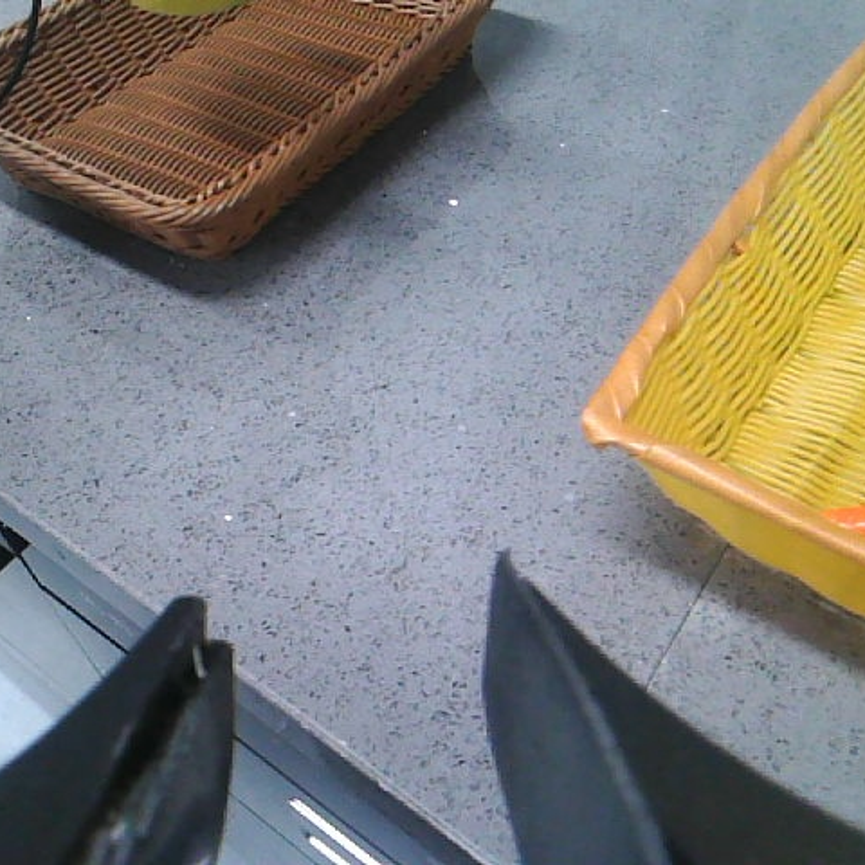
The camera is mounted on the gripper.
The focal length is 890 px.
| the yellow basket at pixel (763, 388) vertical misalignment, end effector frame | down by 2.1 inches |
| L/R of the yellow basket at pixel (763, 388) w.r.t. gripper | right |
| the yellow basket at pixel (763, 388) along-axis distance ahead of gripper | 10.4 inches |
